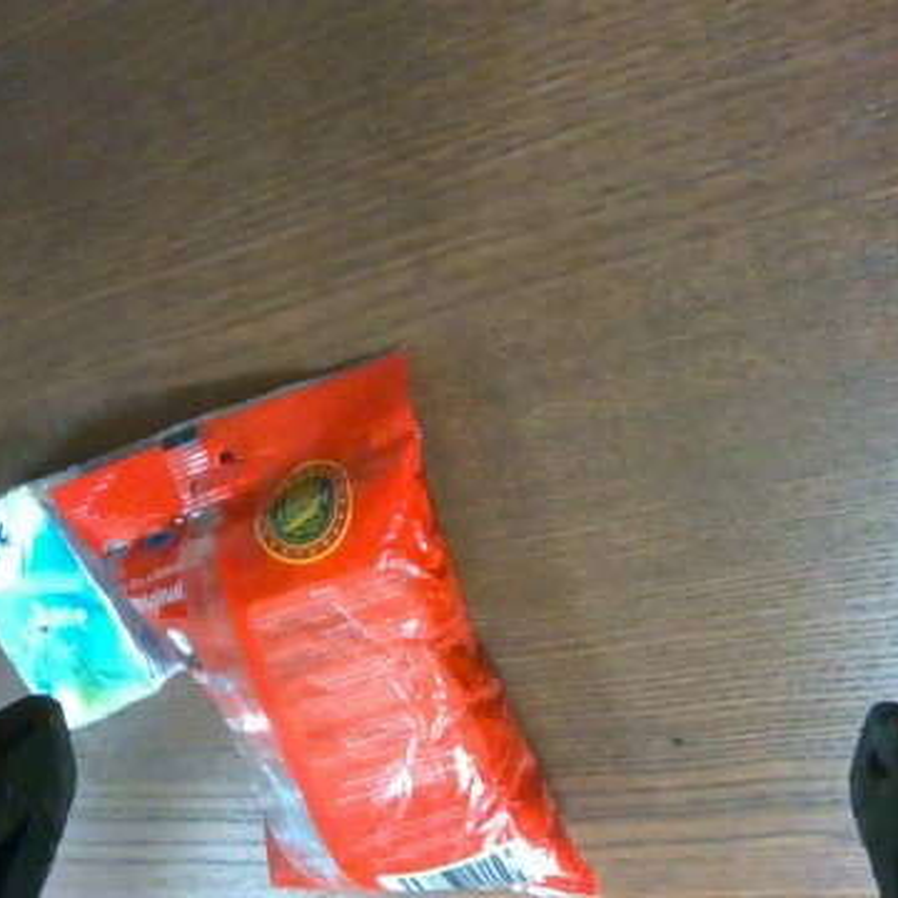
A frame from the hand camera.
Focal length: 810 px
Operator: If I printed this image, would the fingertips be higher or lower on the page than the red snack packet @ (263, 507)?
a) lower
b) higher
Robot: a) lower
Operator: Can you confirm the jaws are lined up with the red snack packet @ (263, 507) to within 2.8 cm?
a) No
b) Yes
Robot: a) No
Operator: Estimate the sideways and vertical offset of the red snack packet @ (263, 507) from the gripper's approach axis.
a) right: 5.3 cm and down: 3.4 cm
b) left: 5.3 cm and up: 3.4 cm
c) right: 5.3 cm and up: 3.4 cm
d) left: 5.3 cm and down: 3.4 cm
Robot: d) left: 5.3 cm and down: 3.4 cm
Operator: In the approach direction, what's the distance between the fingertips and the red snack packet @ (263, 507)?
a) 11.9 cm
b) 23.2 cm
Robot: a) 11.9 cm
